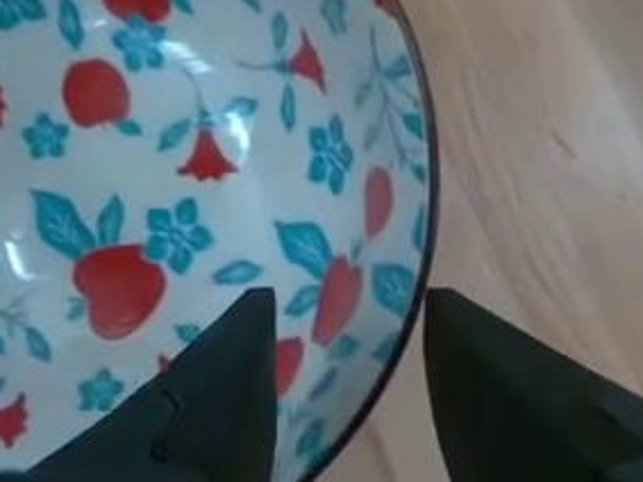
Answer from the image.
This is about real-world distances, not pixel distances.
Operator: distance from the spot at pixel <398, 89> to the spot at pixel <596, 23>?
Robot: Around 9.7 centimetres.
Operator: distance from the spot at pixel <260, 185> to the spot at pixel <117, 244>?
Robot: Around 3.4 centimetres.
Operator: distance from the spot at pixel <455, 323> to the spot at pixel <57, 89>?
Robot: Around 10.6 centimetres.
Operator: How far back from the lens is the spot at pixel <117, 244>?
Robot: Around 15.8 centimetres.
Operator: Compute the depth of the spot at pixel <57, 89> in camera coordinates.
Robot: Around 15.6 centimetres.
Operator: Could you figure out which of the spot at pixel <64, 378> and the spot at pixel <455, 323> is farther away?
Robot: The spot at pixel <64, 378>.
